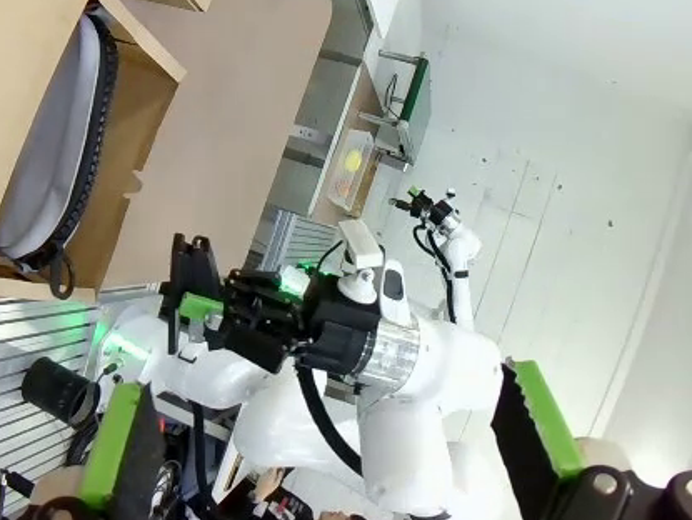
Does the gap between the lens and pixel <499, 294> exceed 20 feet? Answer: No.
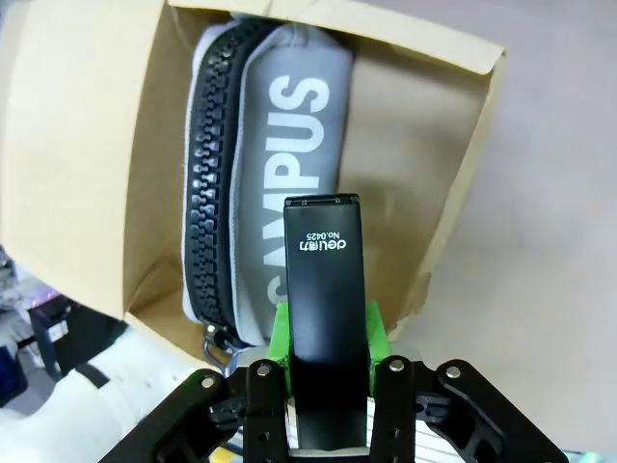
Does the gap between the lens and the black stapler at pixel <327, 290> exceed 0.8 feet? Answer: No.
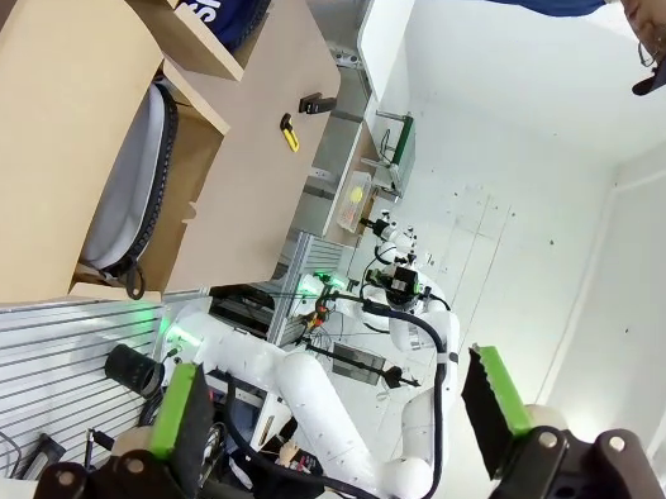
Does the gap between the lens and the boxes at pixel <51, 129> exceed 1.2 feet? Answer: No.
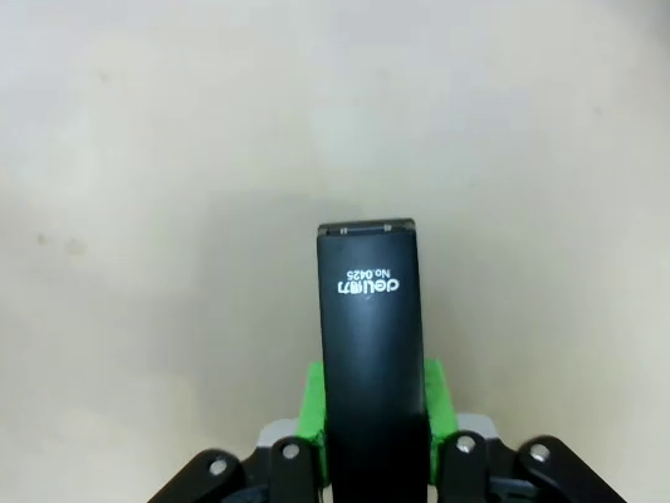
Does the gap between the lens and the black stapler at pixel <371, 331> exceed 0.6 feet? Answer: No.
